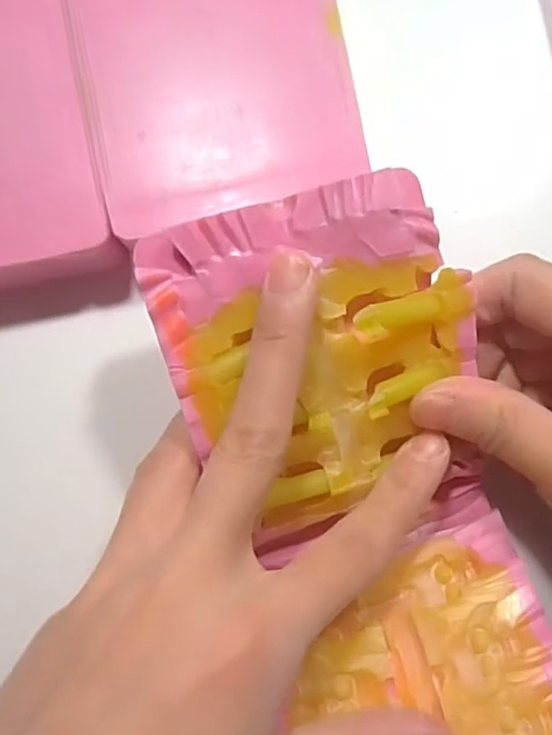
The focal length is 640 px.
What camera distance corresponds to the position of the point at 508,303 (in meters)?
0.18

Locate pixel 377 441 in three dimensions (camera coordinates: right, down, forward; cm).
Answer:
(3.0, 2.2, 18.1)

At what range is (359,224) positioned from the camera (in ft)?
0.55

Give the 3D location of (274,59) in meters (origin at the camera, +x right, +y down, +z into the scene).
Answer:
(0.001, -0.093, 0.204)

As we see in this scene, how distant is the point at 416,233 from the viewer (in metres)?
0.17

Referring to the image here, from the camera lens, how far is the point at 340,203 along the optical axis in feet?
0.55

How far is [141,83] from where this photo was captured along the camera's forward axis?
0.20 m

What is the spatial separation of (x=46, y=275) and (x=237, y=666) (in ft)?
0.43

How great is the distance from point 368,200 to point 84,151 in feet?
0.29

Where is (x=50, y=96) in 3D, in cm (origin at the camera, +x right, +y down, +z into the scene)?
(-6.4, -7.9, 20.3)

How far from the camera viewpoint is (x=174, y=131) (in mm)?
202

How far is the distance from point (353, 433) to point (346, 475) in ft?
0.04

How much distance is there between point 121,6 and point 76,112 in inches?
1.36

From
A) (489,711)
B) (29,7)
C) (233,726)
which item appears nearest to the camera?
(233,726)

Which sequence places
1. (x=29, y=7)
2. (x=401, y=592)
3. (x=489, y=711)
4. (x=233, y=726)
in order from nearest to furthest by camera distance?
(x=233, y=726) → (x=489, y=711) → (x=401, y=592) → (x=29, y=7)

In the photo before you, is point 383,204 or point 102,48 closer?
point 383,204

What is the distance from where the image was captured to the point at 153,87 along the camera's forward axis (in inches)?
7.95

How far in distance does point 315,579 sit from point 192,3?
0.17 meters

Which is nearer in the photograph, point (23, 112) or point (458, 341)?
point (458, 341)

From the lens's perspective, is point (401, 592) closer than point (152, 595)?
No

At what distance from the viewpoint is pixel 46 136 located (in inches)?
7.96

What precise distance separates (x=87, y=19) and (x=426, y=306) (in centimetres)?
13.3

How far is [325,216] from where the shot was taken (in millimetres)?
168
